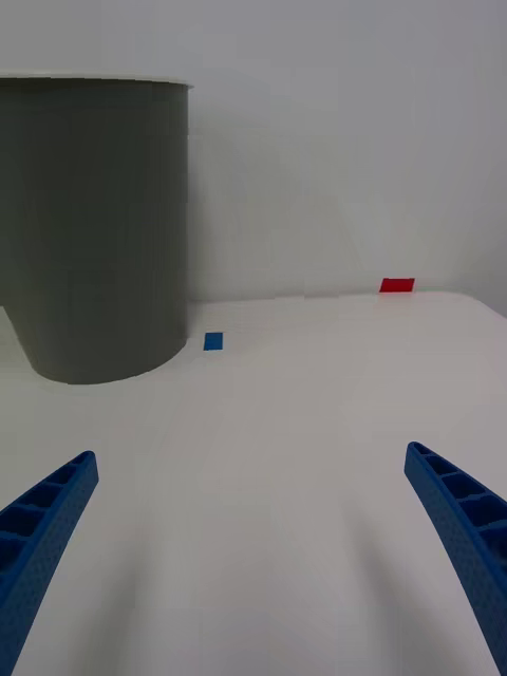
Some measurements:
### Do you think the gray bin at [95, 222] or the spot at pixel [338, 587] is closer to the camera?
spot at pixel [338, 587]

### Which one is less deep in the scene, the spot at pixel [230, 323] or the spot at pixel [115, 360]?
spot at pixel [115, 360]

### distance the spot at pixel [290, 414] and the gray bin at [95, 222]
[centimetres] Just the number.
20.2

### Find the distance between the spot at pixel [290, 414] and the camera. [centimetres] Just the number.
32.0

### For the spot at pixel [395, 538] and the spot at pixel [267, 626], whose distance to the camera is larger?
spot at pixel [395, 538]

### In the actual world, the spot at pixel [189, 43] is how far from the spot at pixel [395, 538]? [centimetres] Just the number.
45.8

### depth of the spot at pixel [189, 43]
[centimetres] Just the number.
40.2

